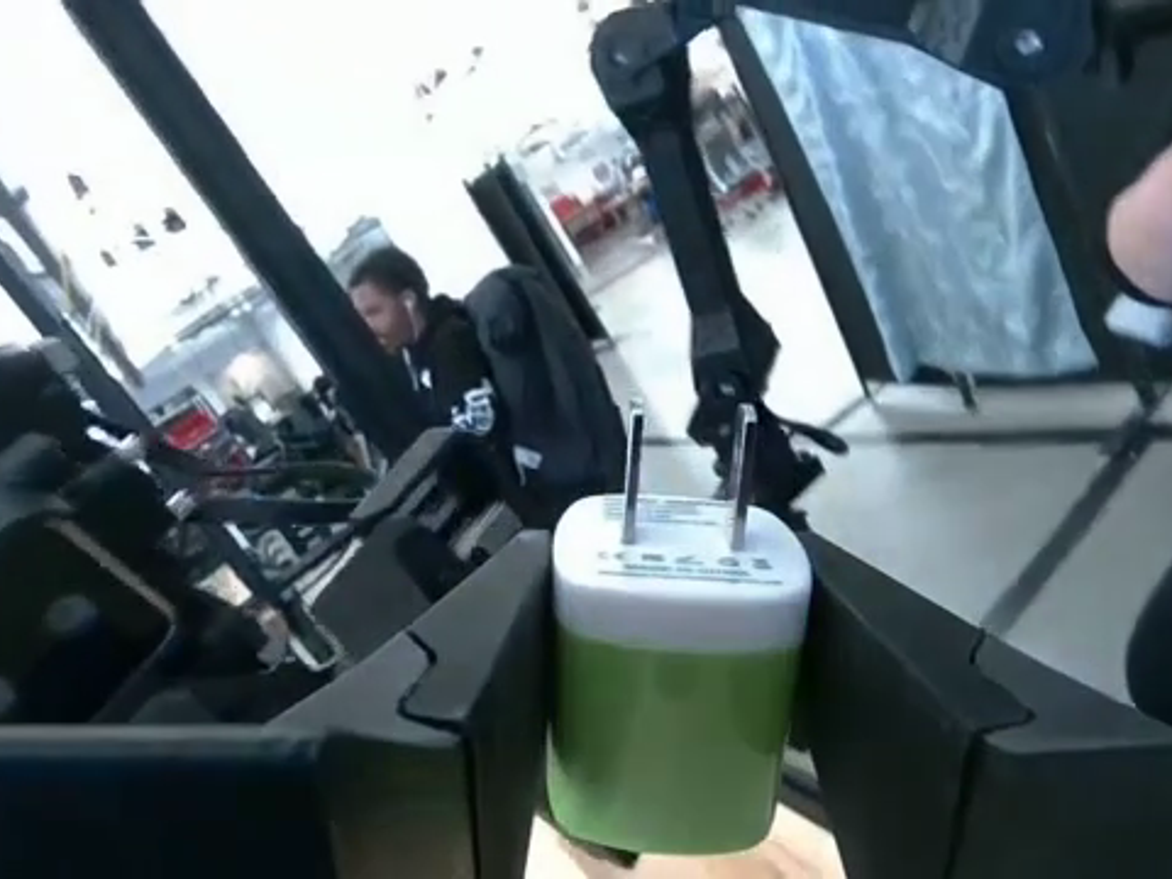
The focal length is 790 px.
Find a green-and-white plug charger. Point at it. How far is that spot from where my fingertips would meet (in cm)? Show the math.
Where the fingertips would meet: at (665, 584), depth ≈ 11.0 cm
Green-and-white plug charger: at (677, 640), depth ≈ 8.8 cm
Forward = object depth − fingertip depth = 8.8 − 11.0 = -2.2 cm
Right of the fingertips ≈ -0.1 cm
Down from the fingertips ≈ 0.3 cm
Total distance = √(forward² + right² + down²) = √((-2.2)² + (-0.1)² + 0.3²) = 2.2 cm
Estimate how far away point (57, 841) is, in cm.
3.6
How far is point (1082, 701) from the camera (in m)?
0.062
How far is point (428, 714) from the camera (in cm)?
6.1
